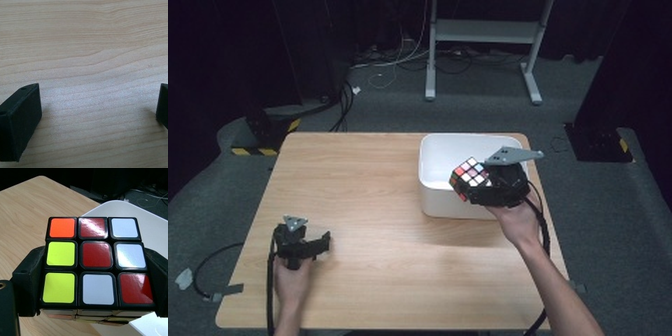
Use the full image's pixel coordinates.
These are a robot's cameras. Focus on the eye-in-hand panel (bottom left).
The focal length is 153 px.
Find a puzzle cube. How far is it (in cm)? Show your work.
Location: (99, 262)
Edge pixels: (42, 270), (147, 270)
Size in pixels = 147 - 42 = 105 px
True size ~ 5.8 cm
Depth = focal length * true size / size in pixels = 153 * 5.8 / 105 = 8.5 cm
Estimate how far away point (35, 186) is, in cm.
60.3
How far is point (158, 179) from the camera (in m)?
1.81
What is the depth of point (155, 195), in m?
1.79
